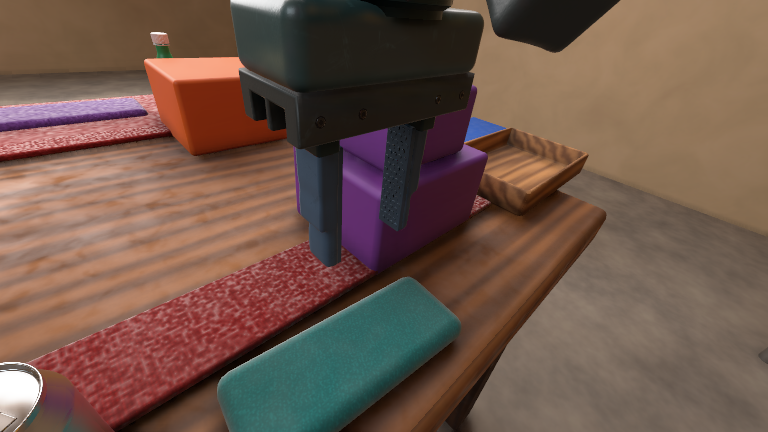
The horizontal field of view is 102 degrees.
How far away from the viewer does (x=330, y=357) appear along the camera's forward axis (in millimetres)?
270

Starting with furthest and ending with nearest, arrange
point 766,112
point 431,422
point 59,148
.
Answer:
point 766,112 > point 59,148 > point 431,422

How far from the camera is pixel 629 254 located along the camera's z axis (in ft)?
6.019

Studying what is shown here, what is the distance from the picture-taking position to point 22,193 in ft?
1.497

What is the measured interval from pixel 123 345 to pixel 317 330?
16.7 cm

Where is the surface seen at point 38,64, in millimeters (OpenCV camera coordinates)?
(-3838, -1683, 3476)

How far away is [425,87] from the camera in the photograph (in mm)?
148

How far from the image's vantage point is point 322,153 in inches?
5.46

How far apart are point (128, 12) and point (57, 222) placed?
194.23 inches

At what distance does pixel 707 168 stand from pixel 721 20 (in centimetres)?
97.0

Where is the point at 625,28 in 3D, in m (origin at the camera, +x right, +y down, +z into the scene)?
(1.816, -1.410, 2.353)

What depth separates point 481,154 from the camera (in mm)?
449

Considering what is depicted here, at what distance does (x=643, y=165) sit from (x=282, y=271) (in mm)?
3153

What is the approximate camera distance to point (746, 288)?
66.50 inches

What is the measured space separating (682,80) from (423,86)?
3.098 metres

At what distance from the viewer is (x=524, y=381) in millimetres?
1122

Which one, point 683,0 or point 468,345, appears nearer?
point 468,345

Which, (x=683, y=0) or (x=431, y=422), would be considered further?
(x=683, y=0)

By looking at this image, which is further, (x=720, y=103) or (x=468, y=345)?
(x=720, y=103)

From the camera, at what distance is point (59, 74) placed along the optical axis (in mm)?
3560

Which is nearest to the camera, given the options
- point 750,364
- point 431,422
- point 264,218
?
point 431,422

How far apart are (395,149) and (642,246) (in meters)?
2.349

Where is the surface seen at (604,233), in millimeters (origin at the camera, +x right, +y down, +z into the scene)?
(1406, 112, 1995)
